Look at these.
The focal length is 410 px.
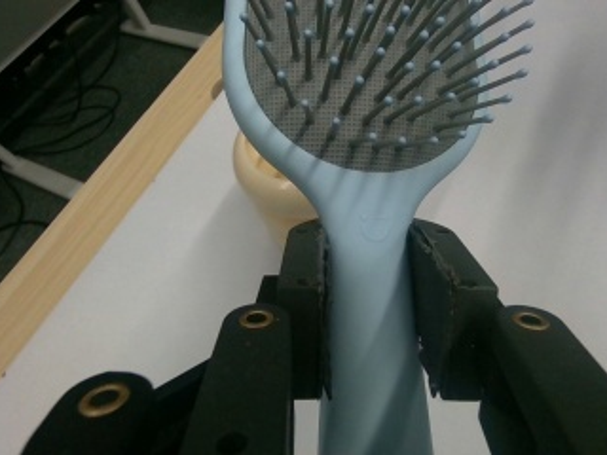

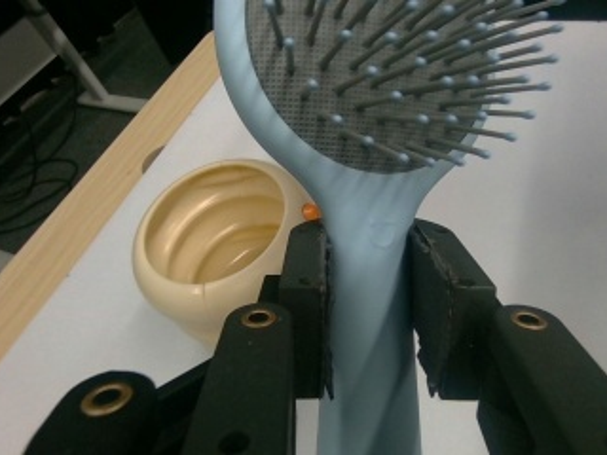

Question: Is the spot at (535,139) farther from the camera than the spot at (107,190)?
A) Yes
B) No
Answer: B)

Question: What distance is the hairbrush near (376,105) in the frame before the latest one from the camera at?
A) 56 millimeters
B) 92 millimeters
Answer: B)

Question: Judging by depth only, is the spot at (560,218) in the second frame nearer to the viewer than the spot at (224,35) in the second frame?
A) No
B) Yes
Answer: A)

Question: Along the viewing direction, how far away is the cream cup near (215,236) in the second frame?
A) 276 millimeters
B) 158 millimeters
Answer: A)

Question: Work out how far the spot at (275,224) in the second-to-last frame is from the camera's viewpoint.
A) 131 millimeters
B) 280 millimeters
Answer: B)

